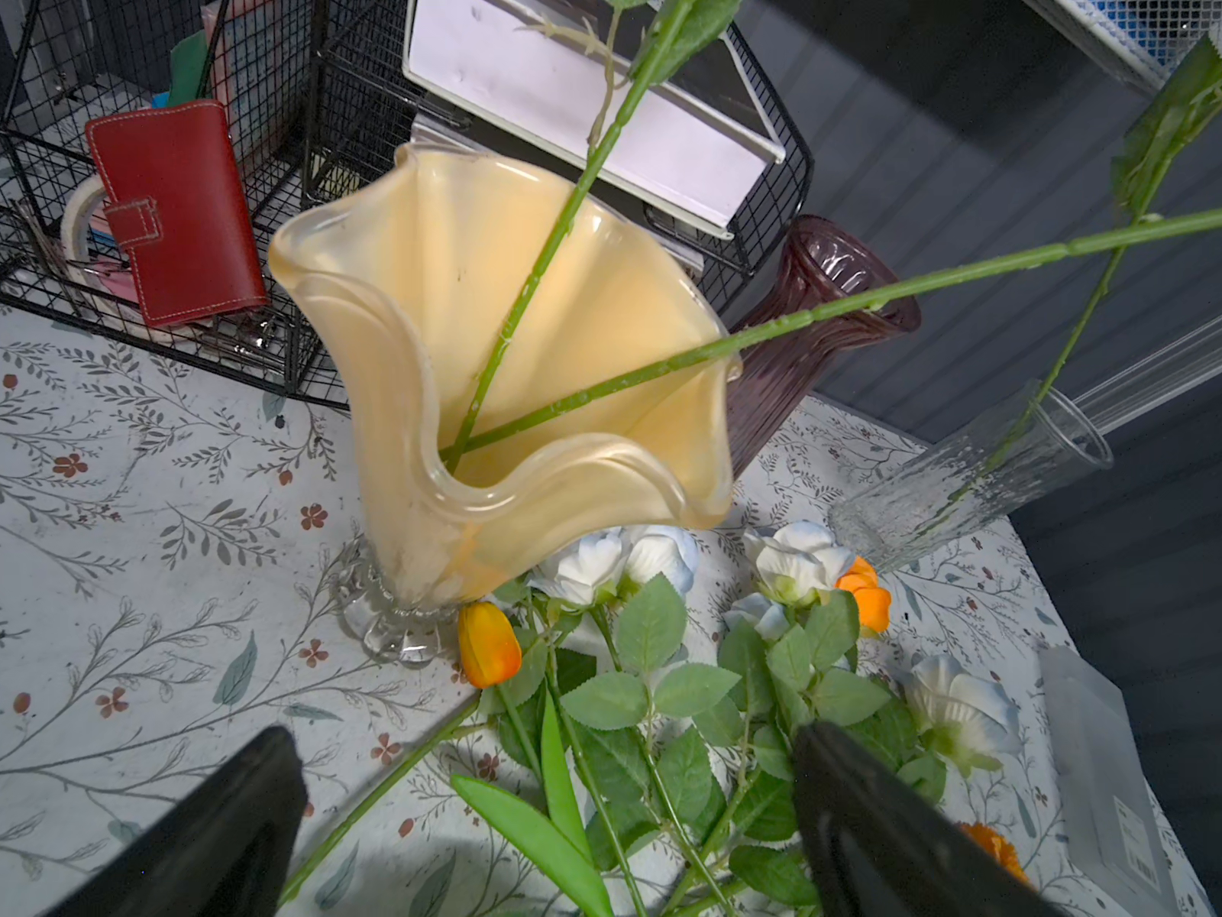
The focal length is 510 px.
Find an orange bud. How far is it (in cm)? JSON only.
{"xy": [490, 643], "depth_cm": 28.8}
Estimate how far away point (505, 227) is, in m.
0.20
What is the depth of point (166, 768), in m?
0.24
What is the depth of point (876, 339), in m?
0.31
